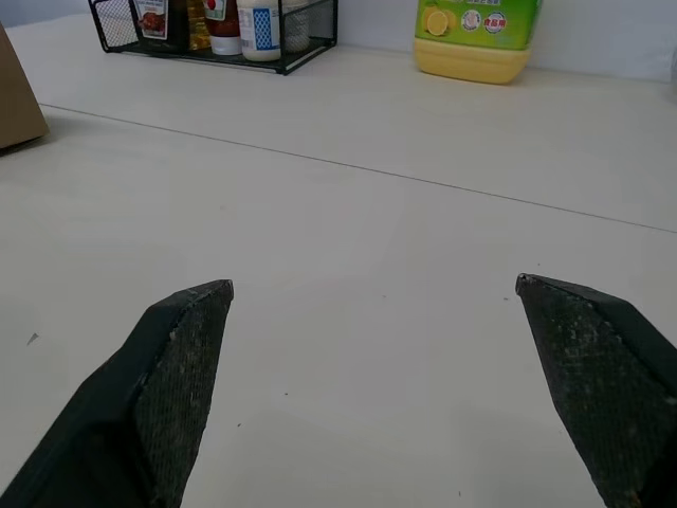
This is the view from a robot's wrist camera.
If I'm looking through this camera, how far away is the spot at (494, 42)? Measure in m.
0.478 m

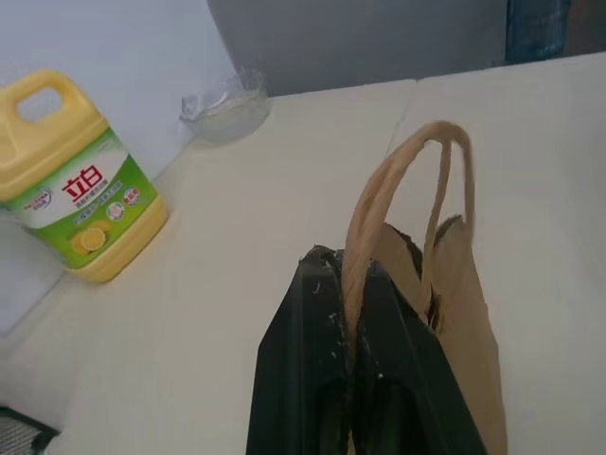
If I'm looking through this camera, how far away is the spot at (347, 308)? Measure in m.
0.067 m

